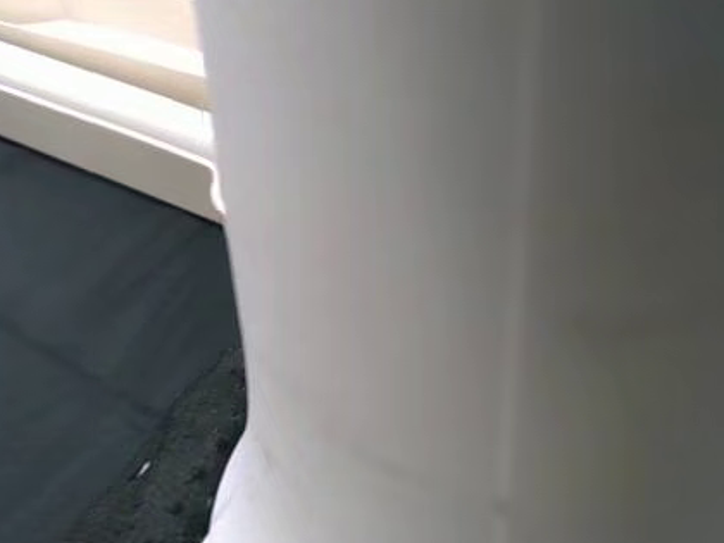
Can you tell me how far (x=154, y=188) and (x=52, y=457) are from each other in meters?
0.14

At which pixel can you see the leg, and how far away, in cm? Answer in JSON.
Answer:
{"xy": [562, 295], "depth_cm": 4.8}

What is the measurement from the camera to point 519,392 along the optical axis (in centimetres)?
5.1

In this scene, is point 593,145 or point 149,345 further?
point 149,345

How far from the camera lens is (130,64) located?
0.37m

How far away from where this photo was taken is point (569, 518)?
0.176ft

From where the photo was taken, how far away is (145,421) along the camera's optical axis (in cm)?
23.4

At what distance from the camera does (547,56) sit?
43mm

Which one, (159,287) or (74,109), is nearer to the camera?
(159,287)

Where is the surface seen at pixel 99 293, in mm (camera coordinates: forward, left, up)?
(287, 104, -9)

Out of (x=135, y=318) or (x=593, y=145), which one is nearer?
(x=593, y=145)

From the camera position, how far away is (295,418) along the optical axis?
0.06 metres

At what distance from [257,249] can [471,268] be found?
0.068 feet

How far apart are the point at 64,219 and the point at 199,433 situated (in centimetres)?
28.6

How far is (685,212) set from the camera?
44 millimetres

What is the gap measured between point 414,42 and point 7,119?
0.40 metres

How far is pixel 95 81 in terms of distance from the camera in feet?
1.22

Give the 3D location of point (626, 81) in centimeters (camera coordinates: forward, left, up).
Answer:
(4.2, -1.6, 1.2)
